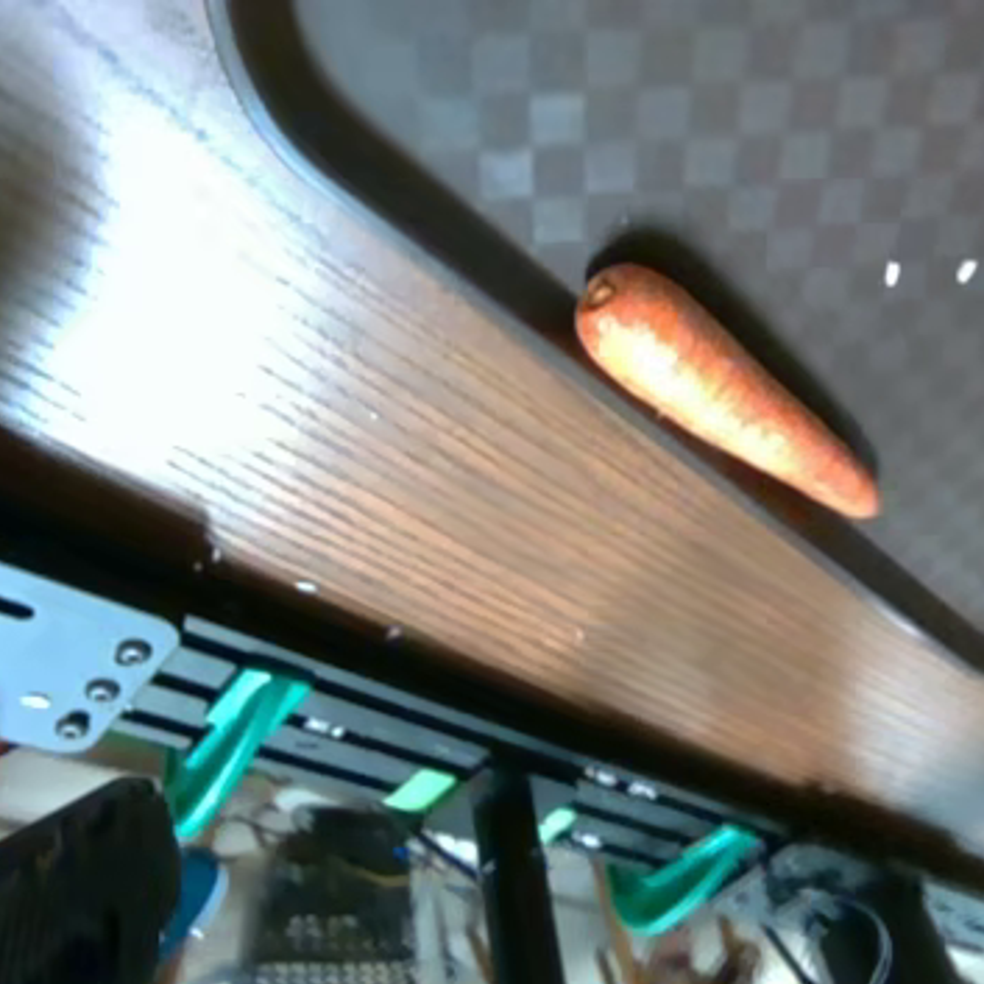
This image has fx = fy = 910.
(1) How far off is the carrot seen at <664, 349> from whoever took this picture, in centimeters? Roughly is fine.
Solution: 22 centimeters
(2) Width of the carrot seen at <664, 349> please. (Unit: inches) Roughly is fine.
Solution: 1 inch
